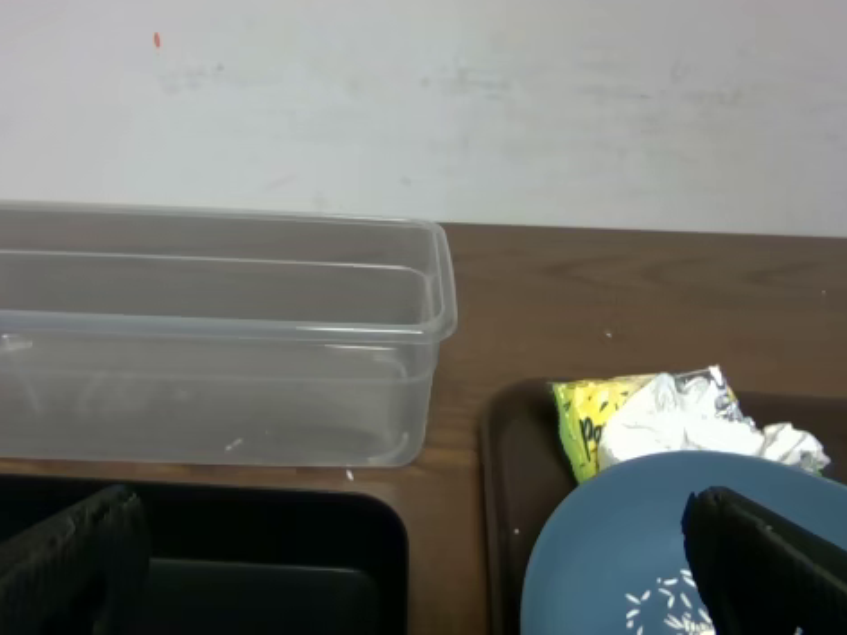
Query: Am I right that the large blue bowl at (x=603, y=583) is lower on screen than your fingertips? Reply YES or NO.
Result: YES
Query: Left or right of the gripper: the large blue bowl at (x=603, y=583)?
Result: right
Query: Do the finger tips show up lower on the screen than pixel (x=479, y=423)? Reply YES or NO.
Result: YES
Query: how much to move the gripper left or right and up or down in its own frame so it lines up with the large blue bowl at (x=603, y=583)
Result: 8.3 centimetres right; 14.5 centimetres down
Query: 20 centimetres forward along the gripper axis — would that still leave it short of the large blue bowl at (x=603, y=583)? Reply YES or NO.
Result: NO
